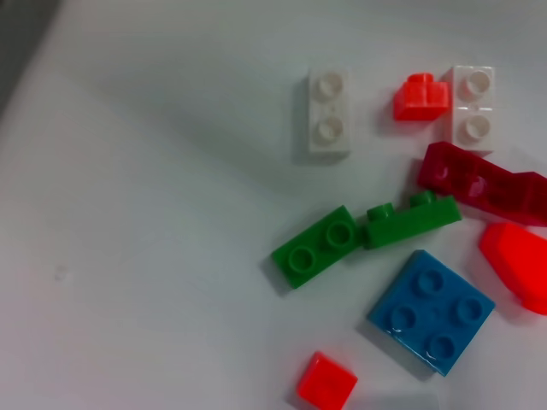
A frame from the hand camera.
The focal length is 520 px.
distance from the blue square @ (432,312) to the spot at pixel (444,81): 83 mm
range to the spot at pixel (491,269): 188 mm
measured distance the spot at pixel (338,108) to the spot at pixel (132,363): 116 mm
straight-line distance the spot at pixel (290,14) to the spot at pixel (313,329): 117 mm
